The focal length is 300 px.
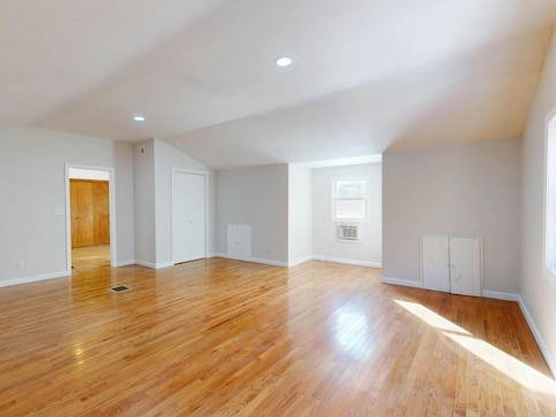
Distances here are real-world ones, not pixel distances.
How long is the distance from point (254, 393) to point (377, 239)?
4.77m

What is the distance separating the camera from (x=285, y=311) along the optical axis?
11.9 ft

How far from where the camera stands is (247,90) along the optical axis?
330cm

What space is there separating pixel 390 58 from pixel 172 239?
16.6 feet

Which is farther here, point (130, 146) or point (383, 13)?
point (130, 146)

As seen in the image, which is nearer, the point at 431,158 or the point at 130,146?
the point at 431,158

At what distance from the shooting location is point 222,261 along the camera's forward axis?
6.64m

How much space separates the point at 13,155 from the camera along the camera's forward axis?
444 cm

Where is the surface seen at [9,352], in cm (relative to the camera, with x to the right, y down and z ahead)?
(-236, 127, 245)

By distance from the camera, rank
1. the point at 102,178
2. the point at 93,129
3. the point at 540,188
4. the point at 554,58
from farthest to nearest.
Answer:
the point at 102,178
the point at 93,129
the point at 540,188
the point at 554,58

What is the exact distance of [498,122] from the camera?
3753mm

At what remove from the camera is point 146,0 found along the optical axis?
1701mm

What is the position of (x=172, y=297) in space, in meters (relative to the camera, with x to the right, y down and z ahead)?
(-1.49, 1.23, 4.03)

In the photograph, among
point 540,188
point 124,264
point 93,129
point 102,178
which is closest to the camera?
point 540,188

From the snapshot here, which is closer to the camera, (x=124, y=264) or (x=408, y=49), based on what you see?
(x=408, y=49)

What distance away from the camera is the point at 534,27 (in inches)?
92.9

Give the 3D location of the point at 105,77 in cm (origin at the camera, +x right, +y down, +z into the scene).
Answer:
(-168, -128, 279)

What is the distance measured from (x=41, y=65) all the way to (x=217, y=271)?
418cm

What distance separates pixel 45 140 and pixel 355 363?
18.6ft

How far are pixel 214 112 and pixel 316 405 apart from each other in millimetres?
3525

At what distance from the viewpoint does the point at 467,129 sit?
3.96 m

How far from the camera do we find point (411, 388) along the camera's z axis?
215 cm

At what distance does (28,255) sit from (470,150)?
22.8ft
